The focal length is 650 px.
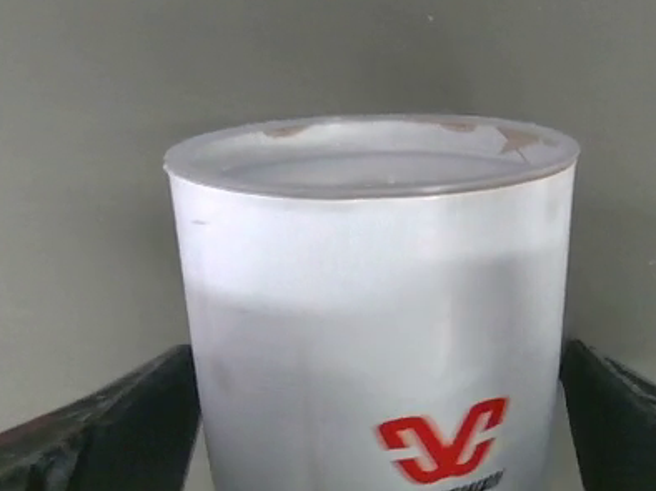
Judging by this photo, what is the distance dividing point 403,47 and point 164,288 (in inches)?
3.45

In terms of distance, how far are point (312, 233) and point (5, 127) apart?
5.13 inches

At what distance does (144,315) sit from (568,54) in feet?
0.409

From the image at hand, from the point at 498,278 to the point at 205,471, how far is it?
0.139 metres

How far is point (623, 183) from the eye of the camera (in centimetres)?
13.4

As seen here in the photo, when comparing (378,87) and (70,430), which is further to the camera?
(378,87)

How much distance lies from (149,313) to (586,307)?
0.113 meters

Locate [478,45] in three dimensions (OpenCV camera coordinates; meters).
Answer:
(0.032, -0.042, 0.135)

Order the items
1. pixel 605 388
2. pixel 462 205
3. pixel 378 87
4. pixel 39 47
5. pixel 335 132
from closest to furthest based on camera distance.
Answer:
pixel 462 205
pixel 605 388
pixel 335 132
pixel 378 87
pixel 39 47

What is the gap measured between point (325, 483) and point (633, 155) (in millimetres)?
94

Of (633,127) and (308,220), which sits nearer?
(308,220)

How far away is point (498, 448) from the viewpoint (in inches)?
3.39

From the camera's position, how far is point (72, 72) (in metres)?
0.165

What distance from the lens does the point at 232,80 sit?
15.3 centimetres

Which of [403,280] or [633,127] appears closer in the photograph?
[403,280]

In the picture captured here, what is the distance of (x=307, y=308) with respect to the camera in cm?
7.8

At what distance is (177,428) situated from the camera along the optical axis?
111 mm

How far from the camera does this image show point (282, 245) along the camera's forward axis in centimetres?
7.8

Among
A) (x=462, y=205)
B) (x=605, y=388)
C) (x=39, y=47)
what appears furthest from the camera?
(x=39, y=47)

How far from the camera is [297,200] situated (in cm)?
7.5

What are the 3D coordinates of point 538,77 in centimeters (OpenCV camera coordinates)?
(4.4, -3.5, 13.3)

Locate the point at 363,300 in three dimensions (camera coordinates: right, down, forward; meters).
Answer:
(0.004, 0.006, 0.077)

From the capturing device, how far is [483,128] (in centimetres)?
11.5
